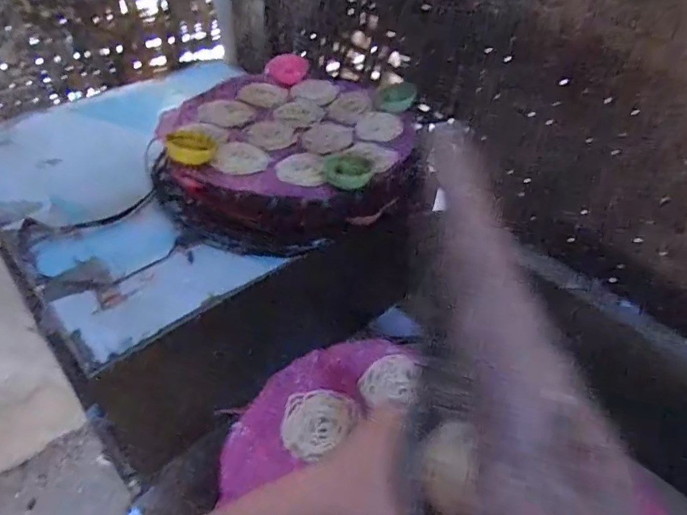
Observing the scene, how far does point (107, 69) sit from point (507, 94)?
83.1 centimetres

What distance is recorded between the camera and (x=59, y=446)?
1.358 metres

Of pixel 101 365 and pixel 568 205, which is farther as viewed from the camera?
pixel 568 205

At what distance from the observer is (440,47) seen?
82.8 cm

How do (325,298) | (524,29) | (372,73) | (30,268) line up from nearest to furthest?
(30,268) < (325,298) < (524,29) < (372,73)

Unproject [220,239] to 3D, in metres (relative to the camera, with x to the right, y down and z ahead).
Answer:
(-0.148, -0.021, 0.576)

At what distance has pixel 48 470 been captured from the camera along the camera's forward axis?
133.0 cm

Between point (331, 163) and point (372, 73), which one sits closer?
point (331, 163)

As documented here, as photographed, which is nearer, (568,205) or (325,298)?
(325,298)

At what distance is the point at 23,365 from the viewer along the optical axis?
1.204 metres

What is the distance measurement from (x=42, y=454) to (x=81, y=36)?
111.8 centimetres

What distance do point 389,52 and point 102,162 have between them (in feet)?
1.729

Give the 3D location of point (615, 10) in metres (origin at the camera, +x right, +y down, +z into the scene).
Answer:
(0.334, -0.306, 0.618)

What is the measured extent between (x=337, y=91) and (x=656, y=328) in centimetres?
59.5

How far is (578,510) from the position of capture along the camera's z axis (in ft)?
0.569

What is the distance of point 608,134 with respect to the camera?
69.6 cm

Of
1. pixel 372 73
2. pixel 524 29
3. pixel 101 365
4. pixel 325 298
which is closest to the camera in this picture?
pixel 101 365

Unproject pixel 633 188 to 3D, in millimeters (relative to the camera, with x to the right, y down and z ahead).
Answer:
(401, -96, 696)

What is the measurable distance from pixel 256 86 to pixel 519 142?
0.433 meters

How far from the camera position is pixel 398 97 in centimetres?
71.5

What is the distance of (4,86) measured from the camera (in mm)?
946

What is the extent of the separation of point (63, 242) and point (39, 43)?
2.040ft

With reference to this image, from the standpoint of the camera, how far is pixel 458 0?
77.5cm
